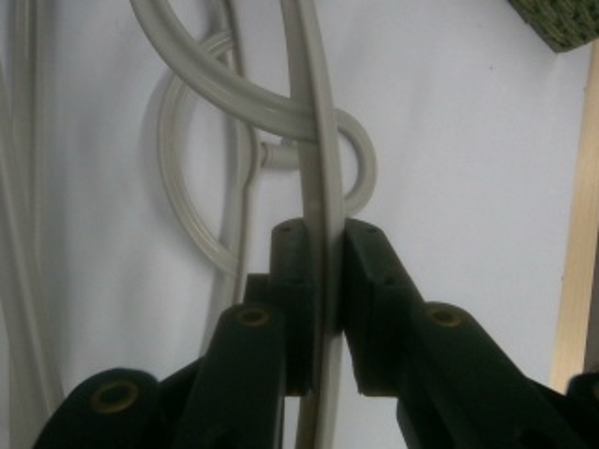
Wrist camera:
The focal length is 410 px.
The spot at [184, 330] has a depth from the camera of 0.19 m.
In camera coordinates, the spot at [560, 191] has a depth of 0.37 m.
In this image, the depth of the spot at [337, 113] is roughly 0.24 m.
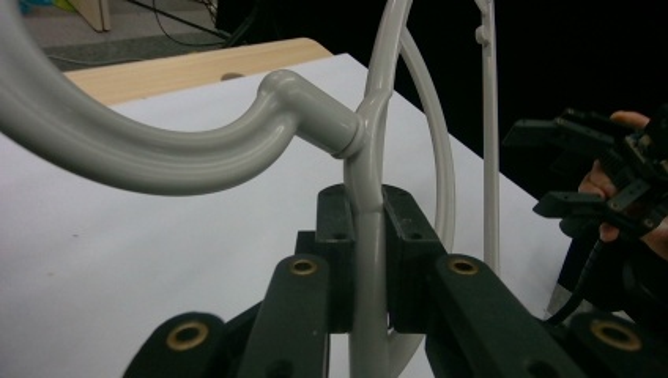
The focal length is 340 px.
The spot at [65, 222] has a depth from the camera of 0.28 m.
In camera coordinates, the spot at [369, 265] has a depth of 0.08 m.
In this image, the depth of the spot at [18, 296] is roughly 0.24 m.
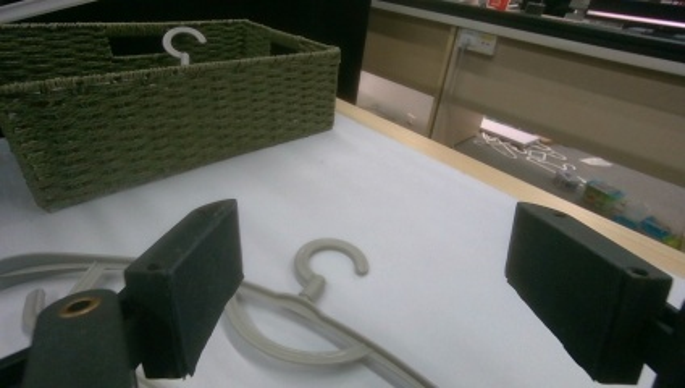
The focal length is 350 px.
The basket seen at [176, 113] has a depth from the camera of 0.37 m.
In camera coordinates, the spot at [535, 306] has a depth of 0.09 m.
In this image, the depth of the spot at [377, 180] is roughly 0.44 m.
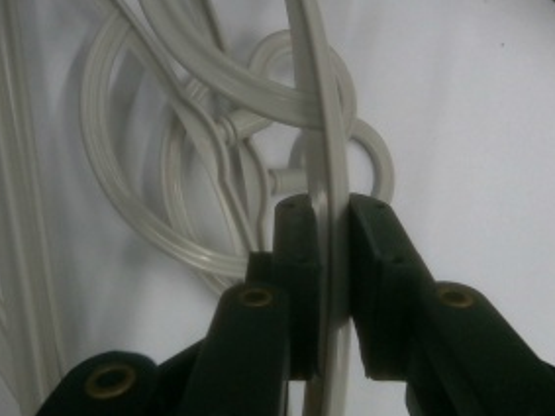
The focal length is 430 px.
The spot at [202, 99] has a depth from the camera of 0.19 m.
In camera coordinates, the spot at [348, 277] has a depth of 0.10 m.
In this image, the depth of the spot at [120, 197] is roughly 0.17 m.
